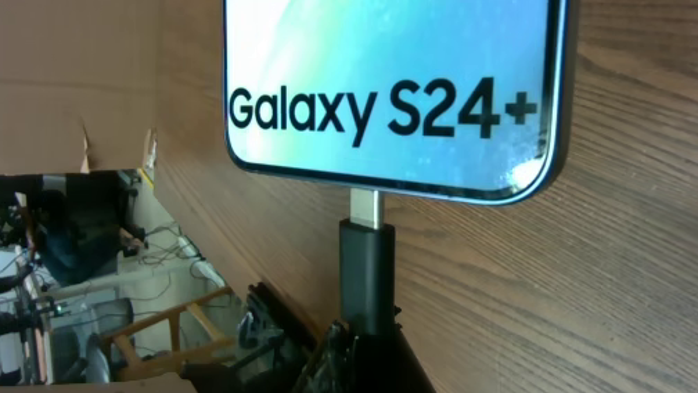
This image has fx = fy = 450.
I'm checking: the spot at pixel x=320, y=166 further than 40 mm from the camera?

Yes.

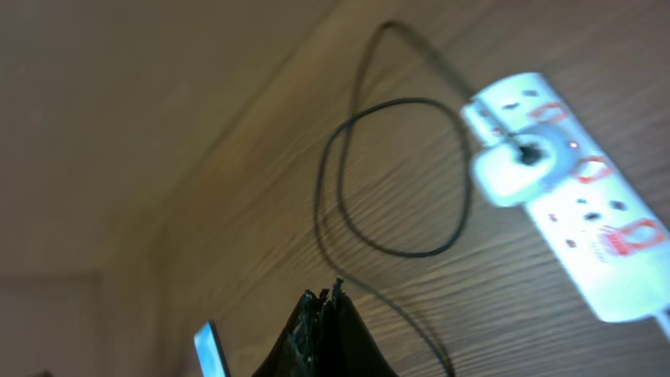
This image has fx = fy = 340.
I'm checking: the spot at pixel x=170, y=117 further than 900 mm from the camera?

No.

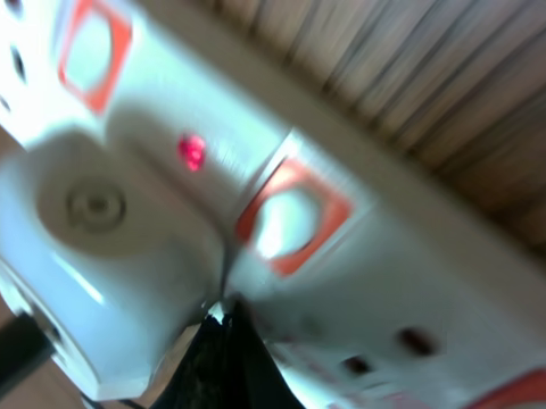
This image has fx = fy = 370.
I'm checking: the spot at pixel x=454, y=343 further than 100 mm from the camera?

No.

